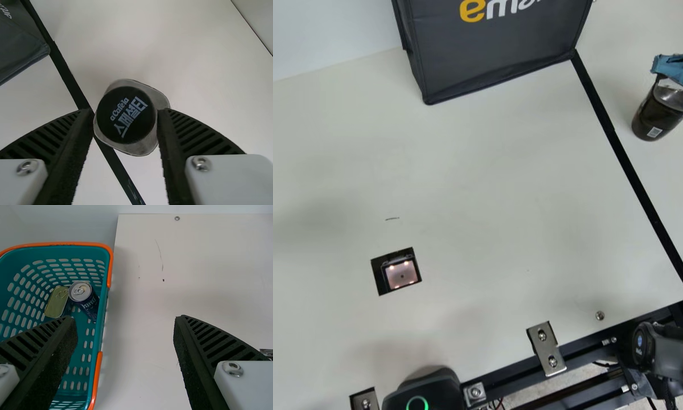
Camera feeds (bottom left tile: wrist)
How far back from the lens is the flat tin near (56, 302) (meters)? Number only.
0.490
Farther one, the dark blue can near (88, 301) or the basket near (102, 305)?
dark blue can
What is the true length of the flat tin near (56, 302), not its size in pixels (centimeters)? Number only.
10.1
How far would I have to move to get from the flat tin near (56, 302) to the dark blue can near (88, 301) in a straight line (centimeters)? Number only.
16.8
